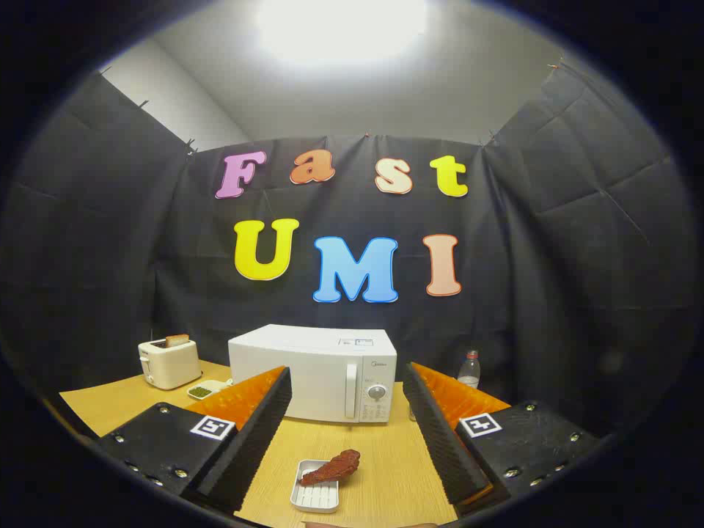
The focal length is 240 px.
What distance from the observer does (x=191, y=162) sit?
3.727 ft

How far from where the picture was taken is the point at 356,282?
960 millimetres

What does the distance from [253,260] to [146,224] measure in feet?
2.137

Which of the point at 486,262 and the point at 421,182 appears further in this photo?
the point at 421,182

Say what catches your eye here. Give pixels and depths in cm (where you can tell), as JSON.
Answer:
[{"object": "small white dish", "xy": [204, 391]}, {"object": "white microwave", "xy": [312, 373], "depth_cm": 47.2}, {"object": "white toaster", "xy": [169, 362], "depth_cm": 51.6}, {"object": "plastic bottle", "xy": [469, 369], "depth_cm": 50.2}, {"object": "vertical handle", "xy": [351, 391], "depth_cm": 44.9}, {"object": "small white tray", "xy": [317, 490]}]

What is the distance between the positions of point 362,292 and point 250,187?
826 mm

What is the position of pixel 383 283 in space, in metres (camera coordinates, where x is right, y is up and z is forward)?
(0.129, -0.089, 0.958)

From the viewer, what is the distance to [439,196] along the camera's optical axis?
1.063 metres

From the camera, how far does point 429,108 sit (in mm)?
1926

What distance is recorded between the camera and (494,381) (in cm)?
79.5

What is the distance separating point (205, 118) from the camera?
1.668 metres

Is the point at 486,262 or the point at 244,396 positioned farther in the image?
the point at 486,262

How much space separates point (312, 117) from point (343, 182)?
75.04 inches

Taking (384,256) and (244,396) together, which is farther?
(384,256)

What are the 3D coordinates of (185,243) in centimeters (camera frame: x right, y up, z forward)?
(-83.9, 13.1, 100.6)

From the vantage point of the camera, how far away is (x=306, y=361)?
18.78 inches

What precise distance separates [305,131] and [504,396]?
10.617 feet

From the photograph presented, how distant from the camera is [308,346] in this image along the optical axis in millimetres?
519
